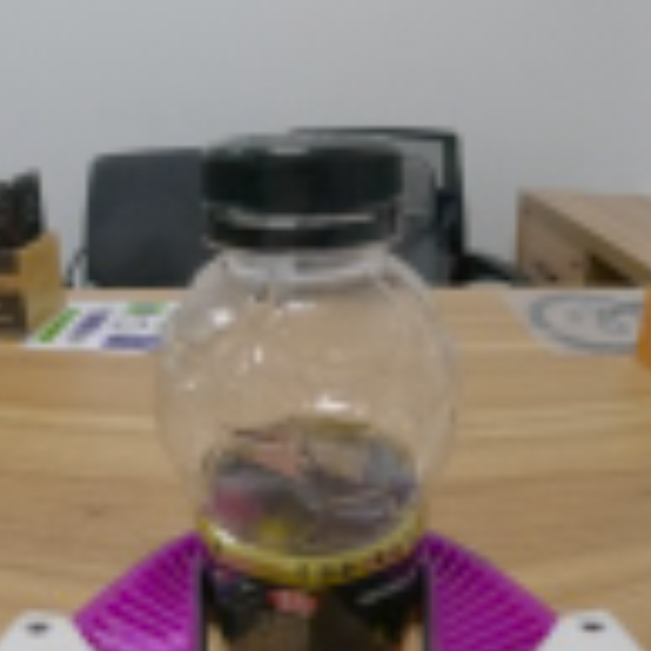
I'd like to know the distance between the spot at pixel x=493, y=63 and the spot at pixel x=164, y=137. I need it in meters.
1.035 meters
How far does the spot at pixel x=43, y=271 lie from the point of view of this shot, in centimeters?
60.4 centimeters
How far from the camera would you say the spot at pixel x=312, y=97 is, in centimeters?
165.3 centimeters
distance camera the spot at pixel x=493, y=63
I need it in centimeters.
161.8 centimeters
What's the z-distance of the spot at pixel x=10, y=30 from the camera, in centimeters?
151.2 centimeters
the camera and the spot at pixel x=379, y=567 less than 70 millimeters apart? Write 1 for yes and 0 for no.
0
